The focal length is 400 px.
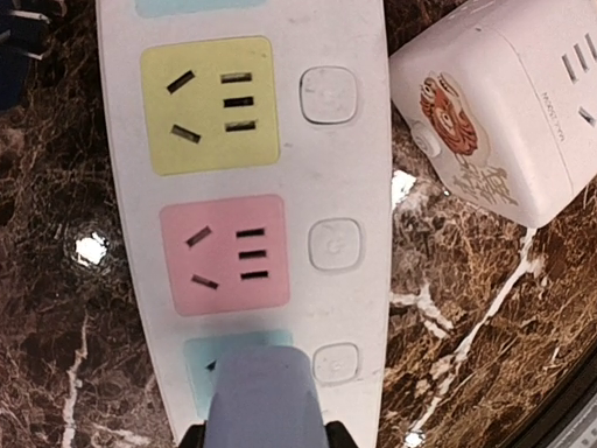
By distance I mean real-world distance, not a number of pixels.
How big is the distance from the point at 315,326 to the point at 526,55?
3.77 inches

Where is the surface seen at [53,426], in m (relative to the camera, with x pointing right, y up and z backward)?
(-0.117, -0.099, -0.150)

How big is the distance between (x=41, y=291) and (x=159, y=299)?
6.4 centimetres

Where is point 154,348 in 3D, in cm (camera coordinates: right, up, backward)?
(-4.4, -3.9, -11.4)

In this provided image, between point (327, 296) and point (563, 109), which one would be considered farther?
point (327, 296)

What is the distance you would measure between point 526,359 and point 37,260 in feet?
0.786

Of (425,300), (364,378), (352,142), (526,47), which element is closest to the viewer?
(526,47)

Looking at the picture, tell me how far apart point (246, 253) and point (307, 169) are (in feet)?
0.093

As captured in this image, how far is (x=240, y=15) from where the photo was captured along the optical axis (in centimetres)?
9.2

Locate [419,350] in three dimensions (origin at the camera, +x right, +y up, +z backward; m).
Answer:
(0.055, -0.056, -0.170)

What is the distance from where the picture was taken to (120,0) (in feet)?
0.277

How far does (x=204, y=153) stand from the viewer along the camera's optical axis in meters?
0.100

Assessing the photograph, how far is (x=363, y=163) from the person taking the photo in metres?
0.109

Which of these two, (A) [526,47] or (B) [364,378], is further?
(B) [364,378]

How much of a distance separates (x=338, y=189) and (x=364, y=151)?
0.013 metres

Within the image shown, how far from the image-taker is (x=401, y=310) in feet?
0.529

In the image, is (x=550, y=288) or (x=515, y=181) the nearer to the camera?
(x=515, y=181)

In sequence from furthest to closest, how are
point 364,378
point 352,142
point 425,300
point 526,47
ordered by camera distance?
1. point 425,300
2. point 364,378
3. point 352,142
4. point 526,47

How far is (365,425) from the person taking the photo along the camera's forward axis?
13.8cm

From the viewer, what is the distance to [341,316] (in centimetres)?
12.1

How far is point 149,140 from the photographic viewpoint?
0.316ft

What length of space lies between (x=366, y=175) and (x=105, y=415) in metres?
0.152

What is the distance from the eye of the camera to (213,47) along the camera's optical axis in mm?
93
